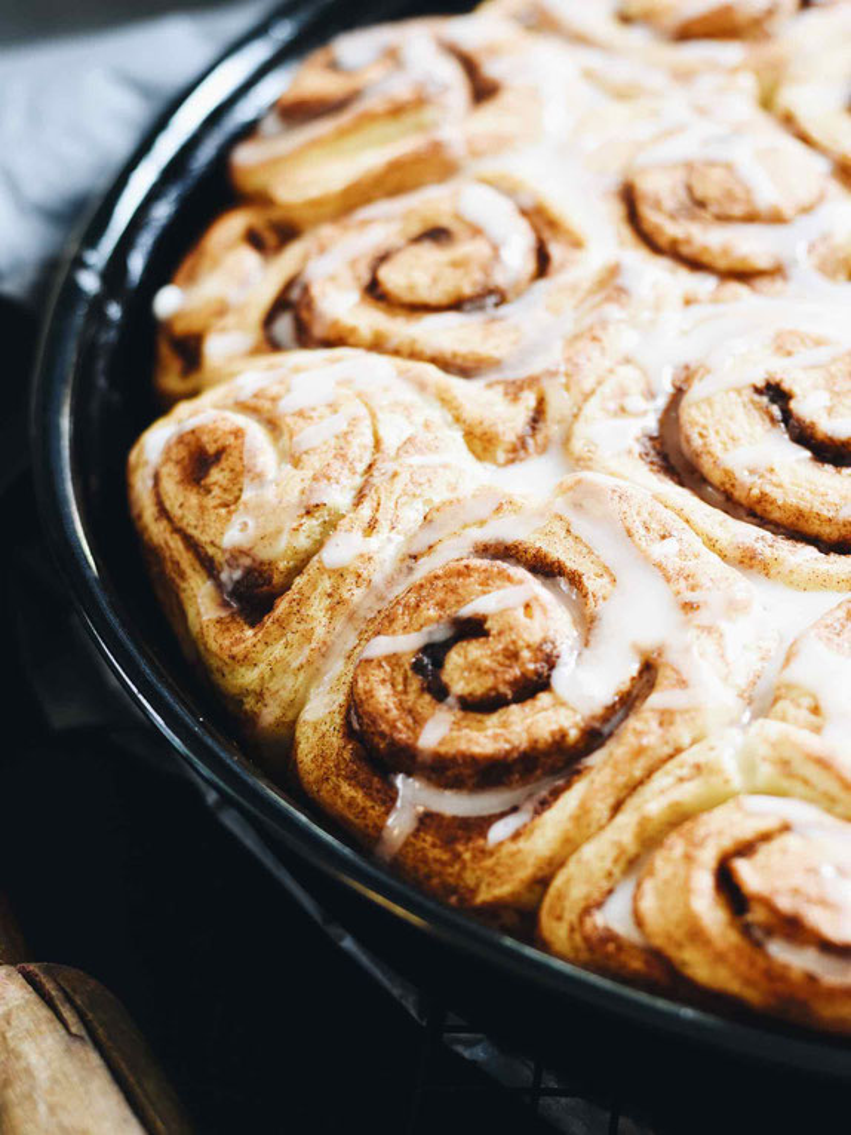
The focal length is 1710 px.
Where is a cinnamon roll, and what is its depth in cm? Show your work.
Pixel: (522, 686)
Edge pixels: (344, 824), (700, 548)
Span in pixels = √((700 − 344)² + (824 − 548)²) = 450 px
Physical span ≈ 7.8 cm
Depth = focal length × physical span / span in pixels = 1710 × 7.8 / 450 = 29.6 cm
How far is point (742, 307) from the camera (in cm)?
35.6
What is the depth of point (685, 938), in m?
0.266
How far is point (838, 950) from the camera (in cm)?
25.8
